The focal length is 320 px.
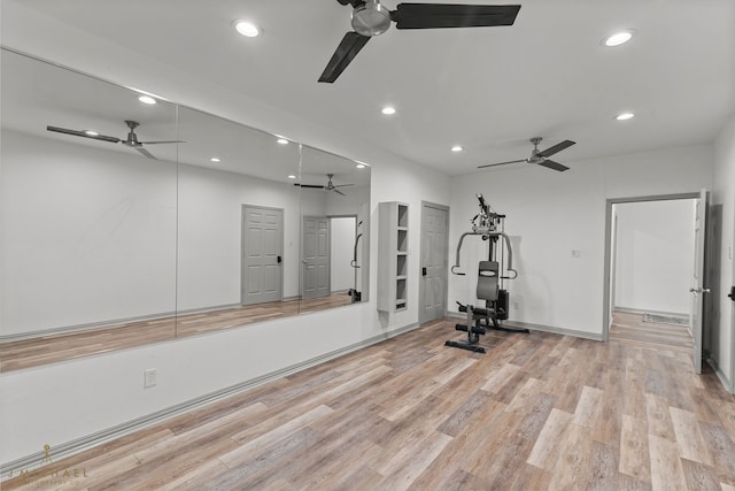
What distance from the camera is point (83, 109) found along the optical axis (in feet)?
7.29

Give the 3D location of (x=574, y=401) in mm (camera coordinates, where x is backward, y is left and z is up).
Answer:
(-2947, -1896, -1428)

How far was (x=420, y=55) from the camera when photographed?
237 centimetres

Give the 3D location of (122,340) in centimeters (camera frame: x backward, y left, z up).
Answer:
(-238, 181, -71)

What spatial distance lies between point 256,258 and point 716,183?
5.70 meters

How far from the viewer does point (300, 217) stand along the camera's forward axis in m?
3.70

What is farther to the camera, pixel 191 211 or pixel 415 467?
pixel 191 211

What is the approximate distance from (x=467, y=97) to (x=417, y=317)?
3.63 m

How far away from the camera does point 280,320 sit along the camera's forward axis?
11.2ft

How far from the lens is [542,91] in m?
2.88

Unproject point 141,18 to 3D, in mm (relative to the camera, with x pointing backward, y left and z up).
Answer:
(-2043, 1431, 1434)

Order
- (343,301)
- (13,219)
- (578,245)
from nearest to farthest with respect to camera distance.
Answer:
(13,219) → (343,301) → (578,245)

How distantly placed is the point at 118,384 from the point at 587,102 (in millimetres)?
4638

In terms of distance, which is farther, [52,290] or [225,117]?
[225,117]

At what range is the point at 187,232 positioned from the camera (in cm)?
277

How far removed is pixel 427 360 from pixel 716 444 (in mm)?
2404

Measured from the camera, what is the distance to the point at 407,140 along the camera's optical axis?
14.3 ft

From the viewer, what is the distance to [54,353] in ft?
6.88

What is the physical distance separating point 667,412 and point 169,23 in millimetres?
4865

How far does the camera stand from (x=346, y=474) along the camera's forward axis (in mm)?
1975

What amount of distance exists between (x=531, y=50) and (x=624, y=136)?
269 cm

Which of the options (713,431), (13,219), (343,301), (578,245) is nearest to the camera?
(13,219)

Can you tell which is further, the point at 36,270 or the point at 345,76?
the point at 345,76
